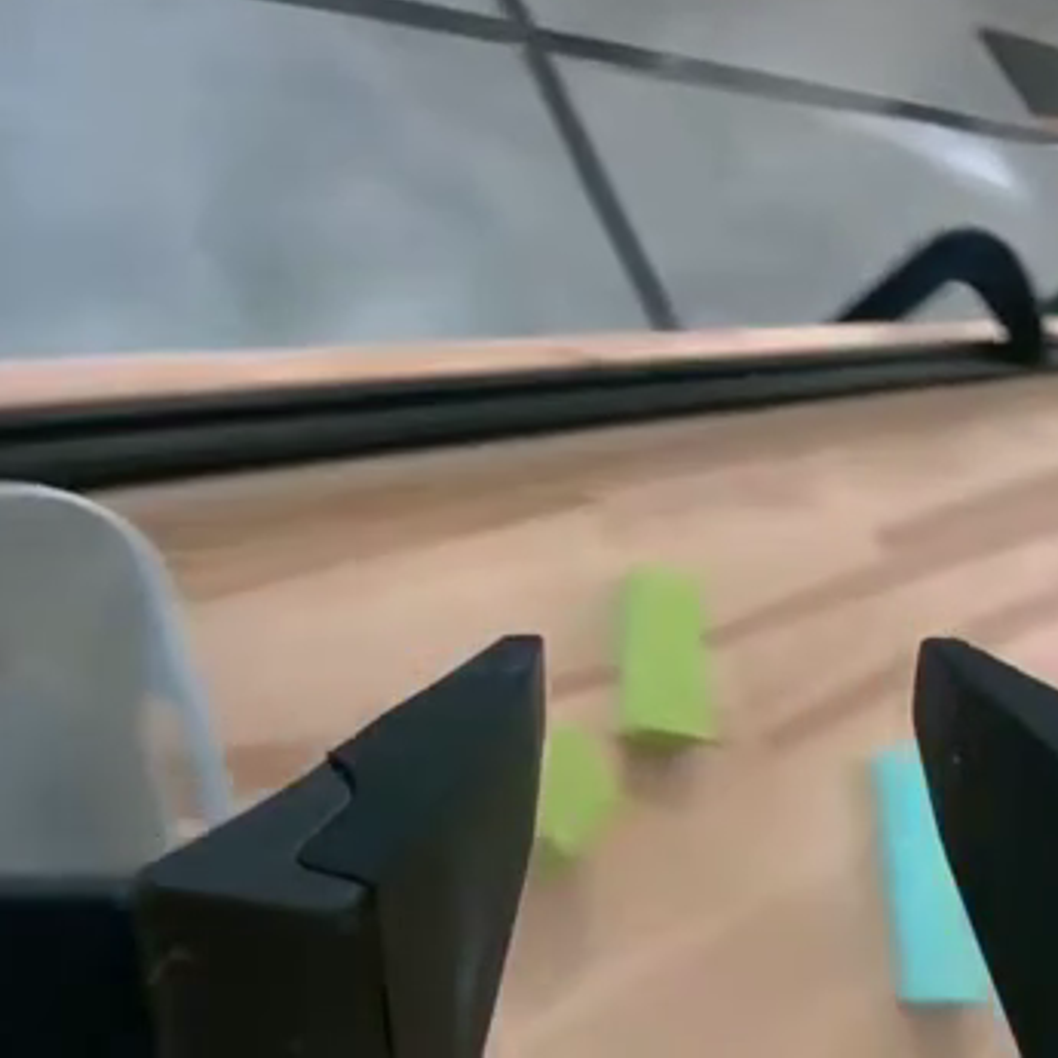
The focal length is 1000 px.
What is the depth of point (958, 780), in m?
0.095
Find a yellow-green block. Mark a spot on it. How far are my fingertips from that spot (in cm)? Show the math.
Where the fingertips would meet: at (748, 689), depth ≈ 11.0 cm
Yellow-green block: at (667, 663), depth ≈ 34.2 cm
Ahead = object depth − fingertip depth = 34.2 − 11.0 = 23.2 cm
Right of the fingertips ≈ -0.7 cm
Down from the fingertips ≈ 3.2 cm
Straight-line distance = √(ahead² + right² + down²) = √(23.2² + (-0.7)² + 3.2²) = 23.4 cm
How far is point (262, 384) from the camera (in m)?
0.304
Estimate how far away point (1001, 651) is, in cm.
47.1
